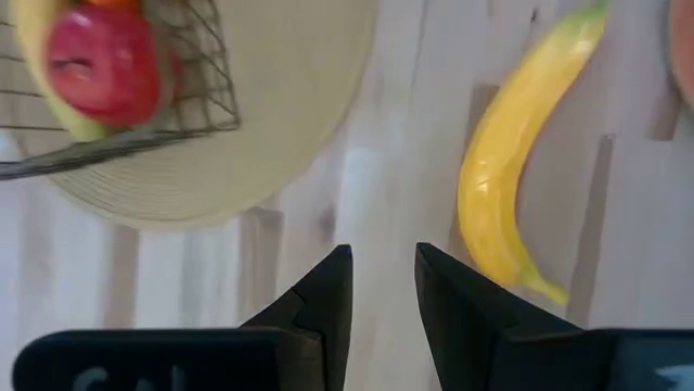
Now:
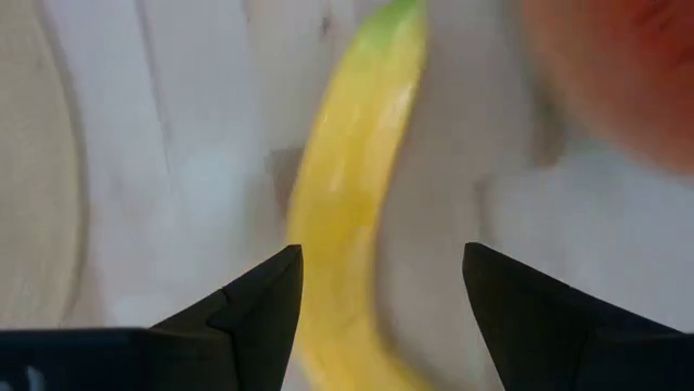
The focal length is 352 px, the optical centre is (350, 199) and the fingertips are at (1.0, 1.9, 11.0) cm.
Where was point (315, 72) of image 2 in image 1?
[518, 43]
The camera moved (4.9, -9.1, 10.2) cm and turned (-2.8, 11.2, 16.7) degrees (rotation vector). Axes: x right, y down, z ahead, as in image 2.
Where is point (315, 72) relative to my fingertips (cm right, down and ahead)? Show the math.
In image 1: (518, 43)
Lens distortion: small
With the camera's turn undone = (518, 43) rotated by (2.8, -11.2, -16.7) degrees = (393, 1)
Shift in x = 393 - 315 = 78 px
Pixels from centre = 393 - 350 = 43 px
Depth = (focal length * move right - pixels from centre * move ahead) / shift = (352 * 4.9 - 43 * 10.2) / 78 = (1724.8 - 438.6) / 78 = 1286.2 / 78 = 16.5 cm
Right of the camera = (x - centre x) * depth / focal length = (315 - 350) * 16.5 / 352 = -1.6 cm
Down from the camera = (y - centre y) * depth / focal length = (72 - 199) * 16.5 / 352 = -6.0 cm
Offset = (right, down, depth) - fingertips = (-1.6, -6.0, 16.5) - (1.0, 1.9, 11.0) = (-2.6, -7.9, 5.5) cm
Would closing now pinch that exact spot? no
